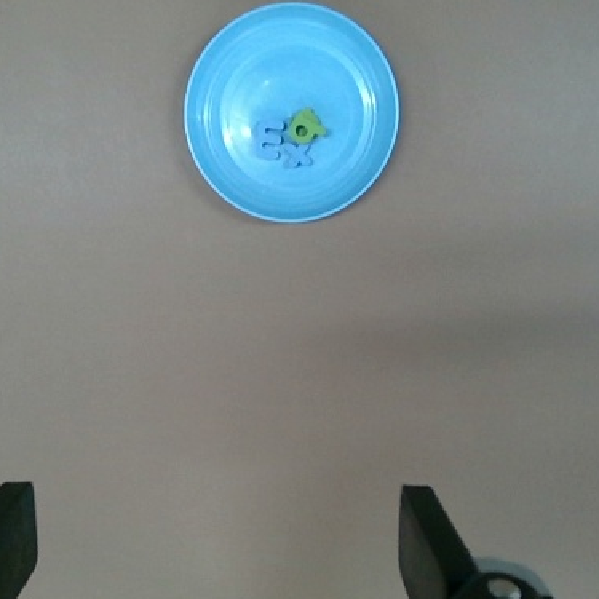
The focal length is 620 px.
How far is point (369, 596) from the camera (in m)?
0.68
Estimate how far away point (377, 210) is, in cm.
61.2
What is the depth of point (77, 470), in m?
0.66
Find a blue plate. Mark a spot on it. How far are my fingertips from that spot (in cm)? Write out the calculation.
Where the fingertips would meet: pixel (217, 520), depth ≈ 16.4 cm
Blue plate: pixel (291, 112), depth ≈ 59.2 cm
Forward = object depth − fingertip depth = 59.2 − 16.4 = 42.8 cm
Right of the fingertips ≈ 4.4 cm
Down from the fingertips ≈ -22.9 cm
Total distance = √(forward² + right² + down²) = √(42.8² + 4.4² + (-22.9)²) = 48.7 cm
